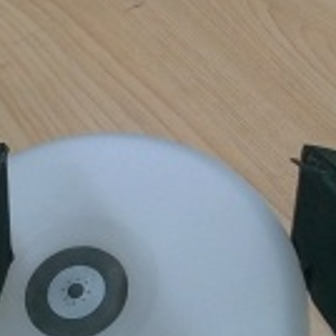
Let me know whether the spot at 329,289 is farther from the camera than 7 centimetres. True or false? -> true
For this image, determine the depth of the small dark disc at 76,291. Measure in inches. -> Maybe 3 inches.
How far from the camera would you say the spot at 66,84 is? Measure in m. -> 0.33 metres.
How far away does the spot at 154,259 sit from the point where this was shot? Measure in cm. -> I'd say 9 centimetres.
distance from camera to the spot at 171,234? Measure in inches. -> 4 inches.
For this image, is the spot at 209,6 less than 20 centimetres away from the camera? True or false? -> false
